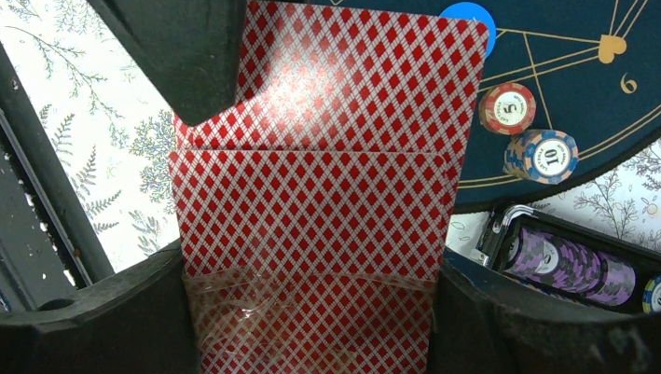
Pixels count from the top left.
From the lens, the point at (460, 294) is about 9 cm away.
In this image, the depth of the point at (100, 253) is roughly 34 cm.
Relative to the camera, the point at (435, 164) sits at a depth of 9 cm.
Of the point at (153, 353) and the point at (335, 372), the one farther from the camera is the point at (335, 372).
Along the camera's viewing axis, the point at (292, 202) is 10 cm out.
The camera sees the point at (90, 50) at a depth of 31 cm.
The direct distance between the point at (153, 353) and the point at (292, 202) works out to 4 cm.
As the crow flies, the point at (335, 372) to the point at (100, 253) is 30 cm.
